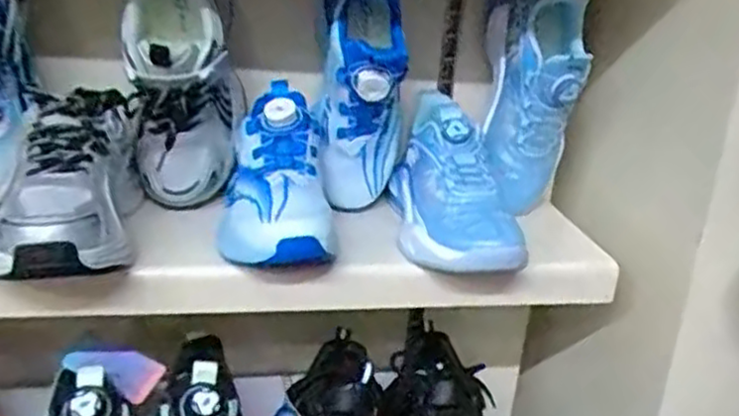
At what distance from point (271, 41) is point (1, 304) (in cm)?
35.7

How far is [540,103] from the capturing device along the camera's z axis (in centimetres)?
70.6

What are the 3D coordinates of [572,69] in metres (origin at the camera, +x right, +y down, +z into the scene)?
(0.186, -0.127, 0.669)

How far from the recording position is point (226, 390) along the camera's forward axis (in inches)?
27.43

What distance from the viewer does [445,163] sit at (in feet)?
2.210

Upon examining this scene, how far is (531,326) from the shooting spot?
0.925 meters

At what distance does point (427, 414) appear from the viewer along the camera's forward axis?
2.296 ft

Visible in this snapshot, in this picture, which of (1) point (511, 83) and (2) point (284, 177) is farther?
(1) point (511, 83)

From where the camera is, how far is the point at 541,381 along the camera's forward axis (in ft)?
3.097

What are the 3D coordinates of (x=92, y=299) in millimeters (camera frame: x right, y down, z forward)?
(-214, 71, 581)

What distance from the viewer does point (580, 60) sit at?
2.183 feet

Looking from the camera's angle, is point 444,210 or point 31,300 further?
point 444,210

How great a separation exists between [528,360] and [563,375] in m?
0.056

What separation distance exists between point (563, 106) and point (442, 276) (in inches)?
8.34

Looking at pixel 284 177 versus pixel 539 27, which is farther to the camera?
pixel 539 27

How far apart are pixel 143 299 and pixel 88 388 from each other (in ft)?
0.394

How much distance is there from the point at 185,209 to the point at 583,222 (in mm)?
440

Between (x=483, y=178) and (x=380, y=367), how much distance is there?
342 mm

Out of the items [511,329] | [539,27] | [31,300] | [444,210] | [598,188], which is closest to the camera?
[31,300]

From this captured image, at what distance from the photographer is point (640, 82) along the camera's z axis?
728mm

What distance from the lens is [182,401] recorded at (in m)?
0.667

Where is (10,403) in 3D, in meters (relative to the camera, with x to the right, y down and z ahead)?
(-0.402, 0.219, 0.848)

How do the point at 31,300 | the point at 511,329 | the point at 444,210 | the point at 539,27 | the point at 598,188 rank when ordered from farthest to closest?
the point at 511,329 → the point at 598,188 → the point at 539,27 → the point at 444,210 → the point at 31,300
